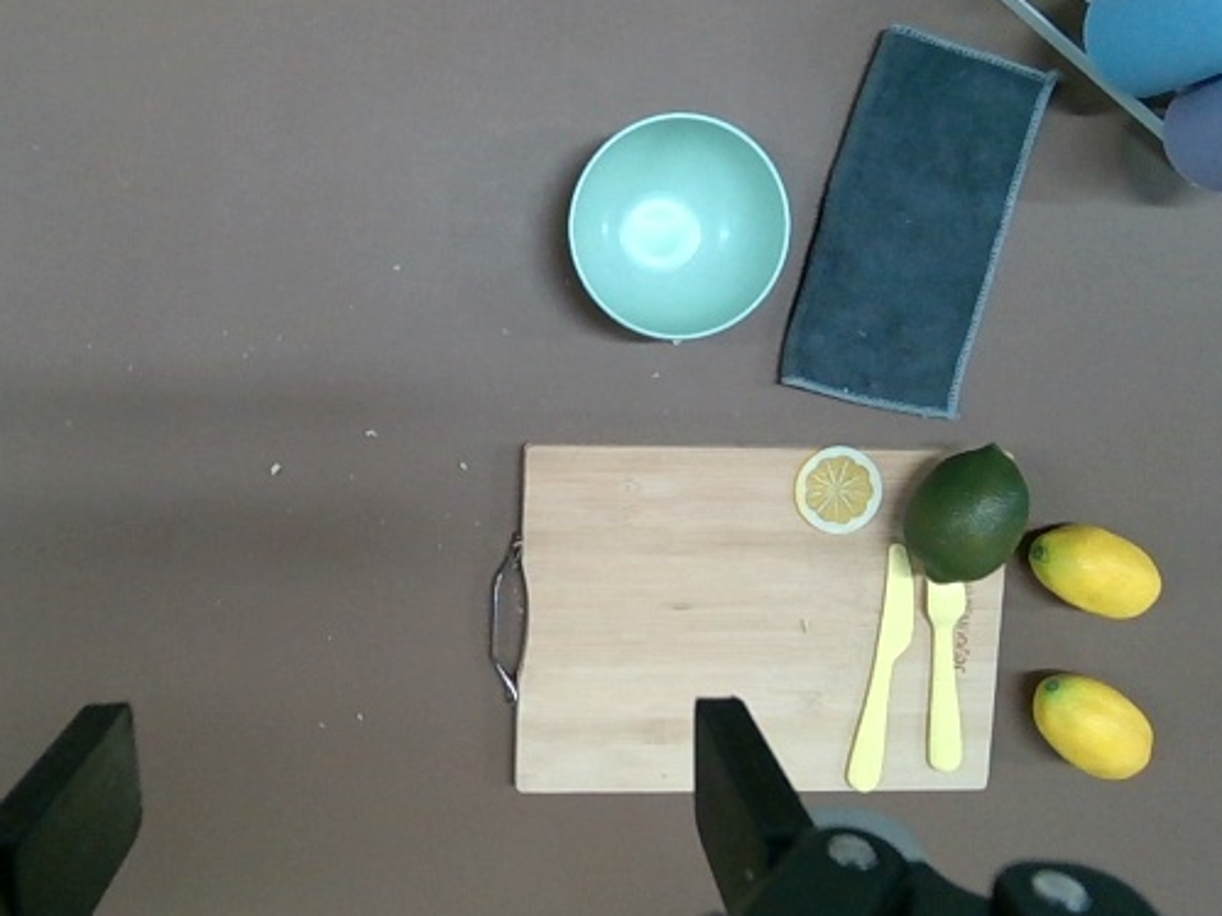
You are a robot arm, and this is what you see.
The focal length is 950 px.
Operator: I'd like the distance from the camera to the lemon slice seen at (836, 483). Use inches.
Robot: 24.5 in
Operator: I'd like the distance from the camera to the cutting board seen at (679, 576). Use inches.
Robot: 24.6 in
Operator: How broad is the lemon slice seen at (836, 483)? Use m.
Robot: 0.058 m
